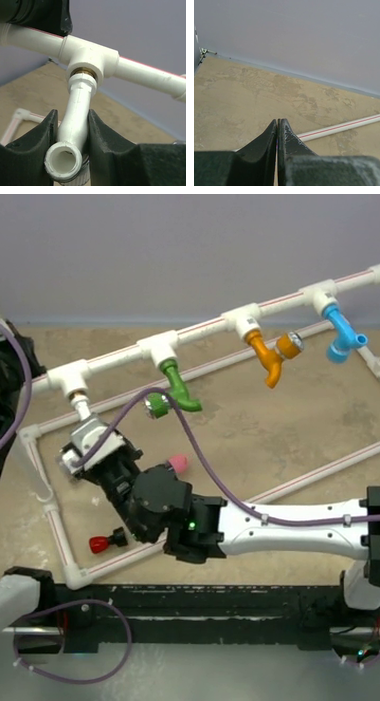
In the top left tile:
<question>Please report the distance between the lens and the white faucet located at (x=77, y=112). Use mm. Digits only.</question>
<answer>126</answer>
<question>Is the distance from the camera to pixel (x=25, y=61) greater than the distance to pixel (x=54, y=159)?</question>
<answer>Yes.</answer>
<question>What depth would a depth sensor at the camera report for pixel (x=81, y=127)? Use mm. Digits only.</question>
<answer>119</answer>
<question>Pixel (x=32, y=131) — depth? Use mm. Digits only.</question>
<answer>93</answer>
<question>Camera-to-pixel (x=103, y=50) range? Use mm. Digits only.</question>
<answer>185</answer>
